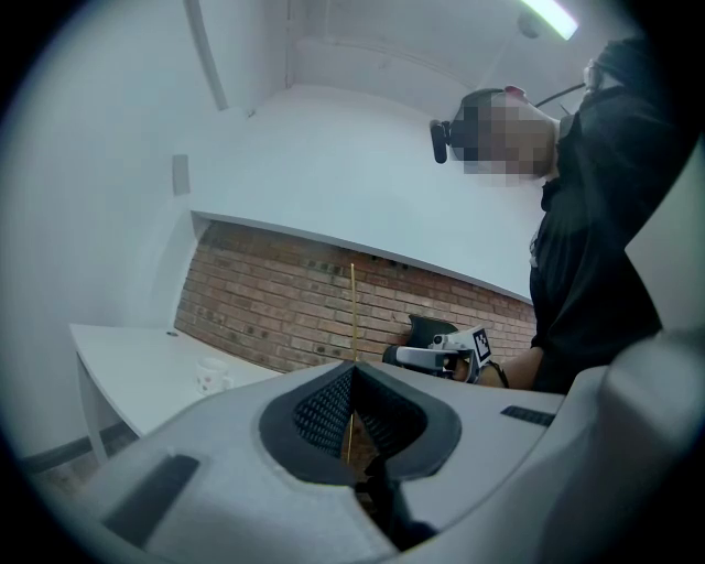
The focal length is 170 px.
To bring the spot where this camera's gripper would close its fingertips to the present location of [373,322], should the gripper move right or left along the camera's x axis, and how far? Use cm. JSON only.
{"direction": "right", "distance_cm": 9.7}

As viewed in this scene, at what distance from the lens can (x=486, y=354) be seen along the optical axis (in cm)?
23.8

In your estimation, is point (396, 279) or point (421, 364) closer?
point (421, 364)

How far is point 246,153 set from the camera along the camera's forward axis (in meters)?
0.783

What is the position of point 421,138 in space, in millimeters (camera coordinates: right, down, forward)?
(556, -1156, 1065)

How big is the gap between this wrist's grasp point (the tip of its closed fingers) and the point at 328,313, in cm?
71.8

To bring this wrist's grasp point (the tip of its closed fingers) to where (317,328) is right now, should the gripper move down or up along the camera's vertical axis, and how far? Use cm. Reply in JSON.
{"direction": "down", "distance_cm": 18.8}

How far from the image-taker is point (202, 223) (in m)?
0.764

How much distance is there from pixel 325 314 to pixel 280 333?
240 mm

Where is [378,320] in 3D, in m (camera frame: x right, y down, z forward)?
(0.129, 0.209, 0.835)

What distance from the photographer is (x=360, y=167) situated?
0.870 meters

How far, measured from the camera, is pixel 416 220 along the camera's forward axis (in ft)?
2.750

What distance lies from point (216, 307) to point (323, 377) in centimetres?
95.3

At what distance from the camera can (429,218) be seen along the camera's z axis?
2.811 ft

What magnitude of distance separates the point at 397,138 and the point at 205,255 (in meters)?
1.516

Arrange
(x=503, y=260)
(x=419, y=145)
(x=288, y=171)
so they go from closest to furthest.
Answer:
(x=288, y=171)
(x=503, y=260)
(x=419, y=145)

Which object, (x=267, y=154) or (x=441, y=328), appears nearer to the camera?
(x=441, y=328)

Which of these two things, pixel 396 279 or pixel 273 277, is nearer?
pixel 273 277

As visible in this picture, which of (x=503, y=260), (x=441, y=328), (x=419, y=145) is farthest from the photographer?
(x=419, y=145)

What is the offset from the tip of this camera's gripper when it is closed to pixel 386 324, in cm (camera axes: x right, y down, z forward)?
(16.1, 18.0, 72.5)

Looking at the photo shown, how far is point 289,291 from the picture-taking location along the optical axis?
802 millimetres

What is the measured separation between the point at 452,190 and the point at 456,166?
1.080 feet

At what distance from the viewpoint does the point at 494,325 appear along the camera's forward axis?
0.935 metres

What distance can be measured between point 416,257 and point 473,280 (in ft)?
1.348

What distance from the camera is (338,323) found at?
2.634 feet

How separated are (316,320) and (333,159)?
3.008 ft

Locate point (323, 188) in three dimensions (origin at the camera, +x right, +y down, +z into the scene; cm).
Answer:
(-15.6, -47.1, 79.7)
